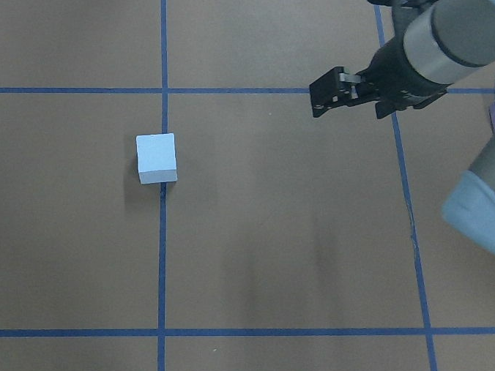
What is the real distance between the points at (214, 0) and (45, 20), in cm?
31.9
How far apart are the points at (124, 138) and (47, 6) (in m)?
0.308
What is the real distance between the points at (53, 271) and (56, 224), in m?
0.074
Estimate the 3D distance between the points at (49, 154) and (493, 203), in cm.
73.1
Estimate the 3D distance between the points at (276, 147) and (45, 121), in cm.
39.8
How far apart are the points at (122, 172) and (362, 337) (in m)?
0.447
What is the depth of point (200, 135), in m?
0.868
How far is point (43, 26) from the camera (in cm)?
94.0
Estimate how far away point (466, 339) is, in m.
0.761
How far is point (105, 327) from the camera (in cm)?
75.9
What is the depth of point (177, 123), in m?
0.878
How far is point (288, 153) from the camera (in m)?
0.862
